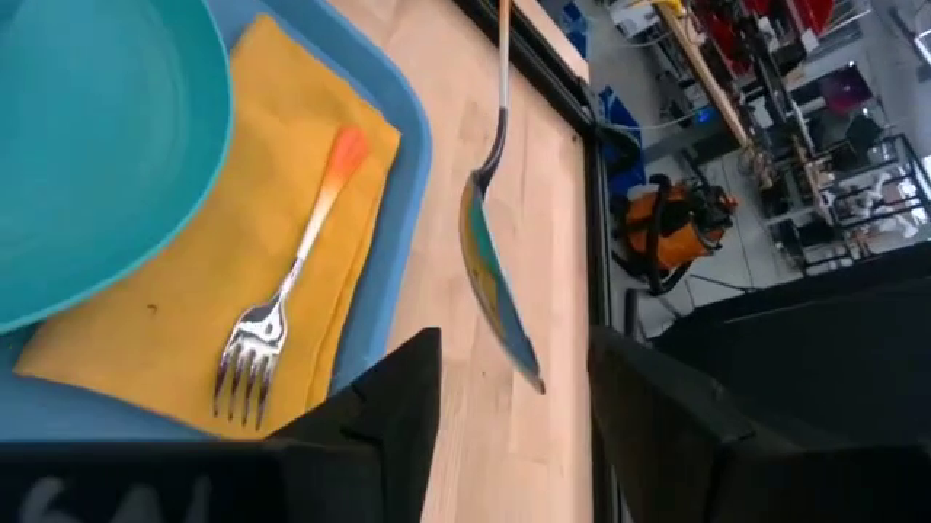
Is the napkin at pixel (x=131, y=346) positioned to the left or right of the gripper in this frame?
Left
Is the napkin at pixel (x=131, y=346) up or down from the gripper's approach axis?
Down
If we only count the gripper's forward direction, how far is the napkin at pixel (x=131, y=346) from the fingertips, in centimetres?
Roughly 6.9 cm
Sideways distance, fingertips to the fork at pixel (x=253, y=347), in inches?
Left: 4.5 in
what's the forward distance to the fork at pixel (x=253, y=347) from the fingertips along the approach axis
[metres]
Roughly 0.101 m
